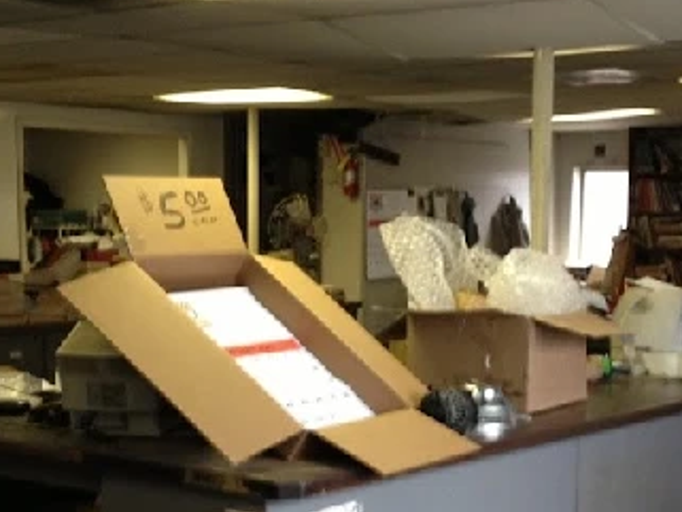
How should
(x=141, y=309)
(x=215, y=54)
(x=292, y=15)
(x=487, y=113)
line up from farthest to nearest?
1. (x=487, y=113)
2. (x=215, y=54)
3. (x=292, y=15)
4. (x=141, y=309)

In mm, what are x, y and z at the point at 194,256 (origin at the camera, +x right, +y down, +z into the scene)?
(-381, 2, 3792)

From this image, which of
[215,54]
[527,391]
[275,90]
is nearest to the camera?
[527,391]

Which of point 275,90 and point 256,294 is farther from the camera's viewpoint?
point 275,90

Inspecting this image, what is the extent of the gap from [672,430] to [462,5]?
1.56m

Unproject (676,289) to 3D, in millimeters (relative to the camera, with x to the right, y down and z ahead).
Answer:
(1222, 122, 5197)

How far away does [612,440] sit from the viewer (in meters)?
4.24

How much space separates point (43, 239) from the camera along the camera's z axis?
1077 cm

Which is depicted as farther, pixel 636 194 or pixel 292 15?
pixel 636 194

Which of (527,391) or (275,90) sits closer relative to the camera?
(527,391)

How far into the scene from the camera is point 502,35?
18.1ft

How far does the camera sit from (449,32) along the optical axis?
556 centimetres

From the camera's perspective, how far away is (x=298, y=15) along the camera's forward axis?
5.22 m

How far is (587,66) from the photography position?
267 inches

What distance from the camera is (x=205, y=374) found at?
339cm

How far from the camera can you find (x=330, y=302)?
4000 mm

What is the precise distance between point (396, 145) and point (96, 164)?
111 inches

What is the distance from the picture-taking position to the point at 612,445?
424 centimetres

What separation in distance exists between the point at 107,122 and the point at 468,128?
293 centimetres

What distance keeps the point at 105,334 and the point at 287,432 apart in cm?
48

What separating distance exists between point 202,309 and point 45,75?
4.21 meters

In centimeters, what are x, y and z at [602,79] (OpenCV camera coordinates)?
(133, -90, 738)

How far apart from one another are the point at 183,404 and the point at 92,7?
2.15 m
